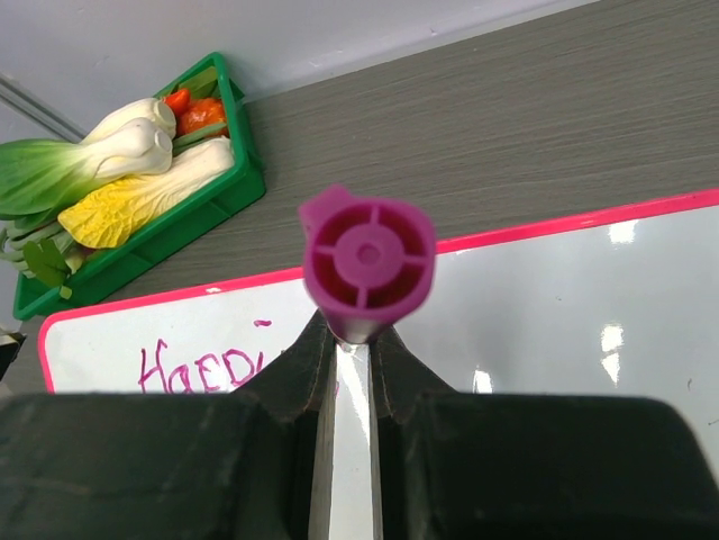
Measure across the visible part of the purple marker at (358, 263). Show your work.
True size ≈ 1.6 cm
Endpoints: (303, 268), (435, 257)
Apparent size = √((435 - 303)² + (268 - 257)²) = 132 px
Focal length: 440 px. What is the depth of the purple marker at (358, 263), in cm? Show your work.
Distance = focal length · true size / apparent size = 440 · 1.6 / 132 = 5.3 cm
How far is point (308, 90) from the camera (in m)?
0.56
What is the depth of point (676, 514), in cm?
3.0
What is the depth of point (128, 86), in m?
0.67
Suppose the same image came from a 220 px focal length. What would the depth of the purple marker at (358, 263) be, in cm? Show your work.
Distance = focal length · true size / apparent size = 220 · 1.6 / 132 = 2.7 cm
